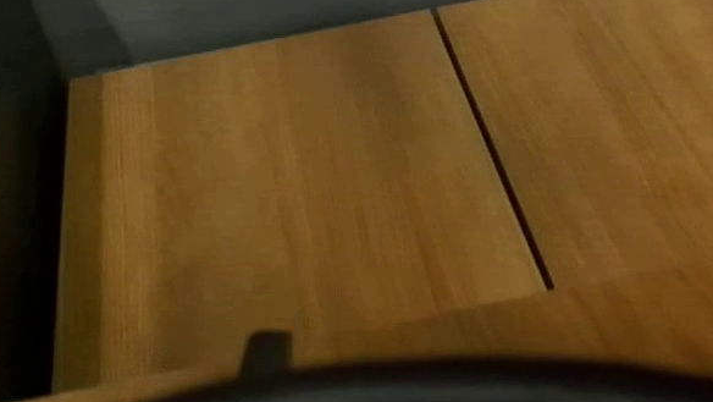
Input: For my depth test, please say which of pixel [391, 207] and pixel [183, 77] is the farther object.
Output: pixel [183, 77]
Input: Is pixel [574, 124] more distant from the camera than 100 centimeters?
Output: no
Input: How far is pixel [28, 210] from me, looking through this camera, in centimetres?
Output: 70.2 centimeters
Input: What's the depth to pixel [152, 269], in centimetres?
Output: 68.0 centimeters
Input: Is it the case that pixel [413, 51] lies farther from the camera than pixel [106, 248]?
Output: yes
